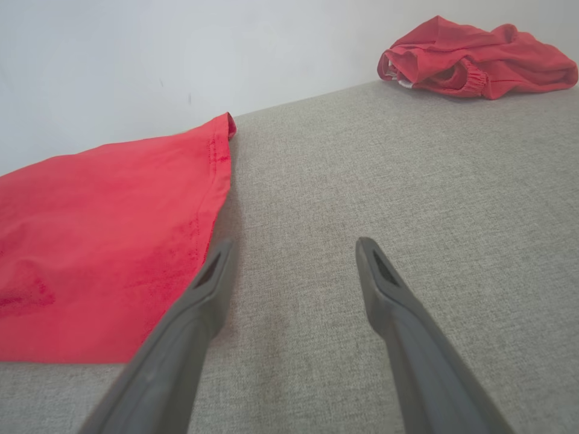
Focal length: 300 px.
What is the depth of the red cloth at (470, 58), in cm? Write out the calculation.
Physical size ≈ 18.5 cm
Edge pixels: (387, 49), (577, 71)
Size in the image = √((577 - 387)² + (71 - 49)²) = 191 px
Depth = focal length × physical size / size in the image = 300 × 18.5 / 191 = 29.1 cm
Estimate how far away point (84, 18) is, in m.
0.426
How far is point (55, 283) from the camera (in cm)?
16.9
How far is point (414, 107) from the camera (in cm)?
28.6
